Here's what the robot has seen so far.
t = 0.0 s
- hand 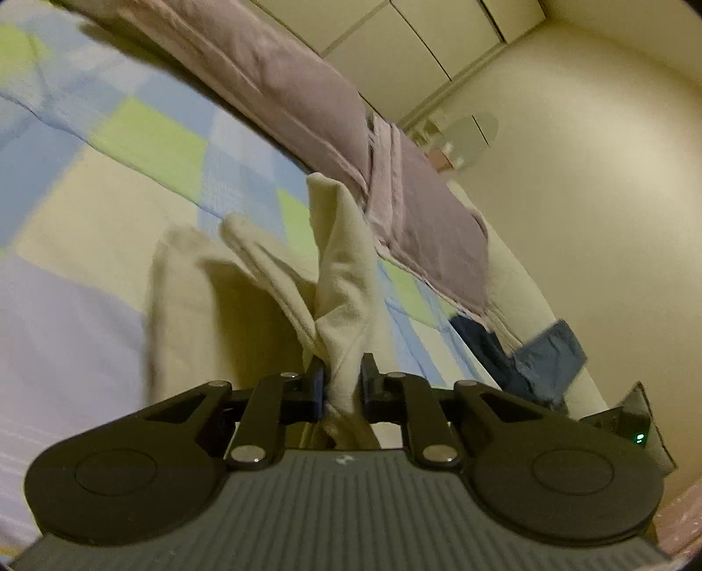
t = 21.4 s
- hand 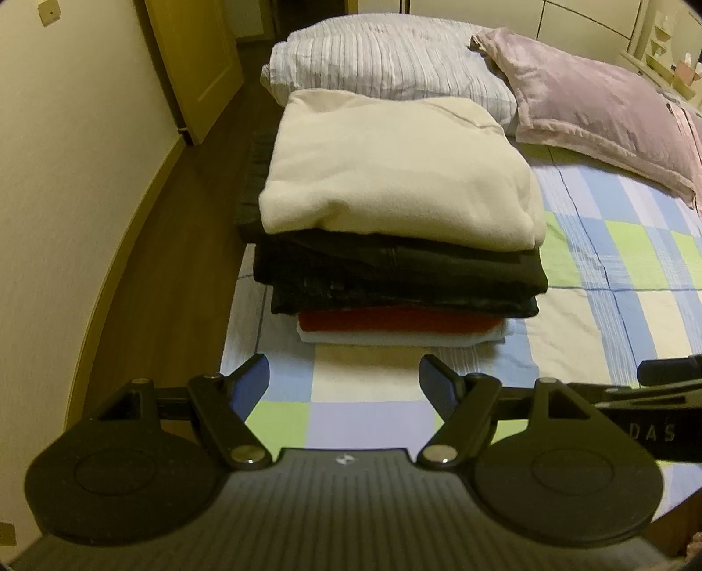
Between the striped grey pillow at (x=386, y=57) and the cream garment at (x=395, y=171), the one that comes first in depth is the cream garment.
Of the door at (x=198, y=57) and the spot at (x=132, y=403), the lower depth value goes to the spot at (x=132, y=403).
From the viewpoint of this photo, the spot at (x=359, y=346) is 40.1 centimetres away.
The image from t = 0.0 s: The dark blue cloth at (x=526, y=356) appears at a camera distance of 103.8 centimetres.
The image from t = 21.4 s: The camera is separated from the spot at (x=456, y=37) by 75.1 centimetres.
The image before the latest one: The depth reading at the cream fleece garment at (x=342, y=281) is 15.3 centimetres.
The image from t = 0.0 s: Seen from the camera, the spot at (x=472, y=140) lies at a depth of 195.3 centimetres.
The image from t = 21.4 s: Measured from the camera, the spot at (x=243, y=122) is 167.2 centimetres away.
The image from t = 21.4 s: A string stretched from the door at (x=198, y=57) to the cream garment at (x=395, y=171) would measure 182.0 centimetres.
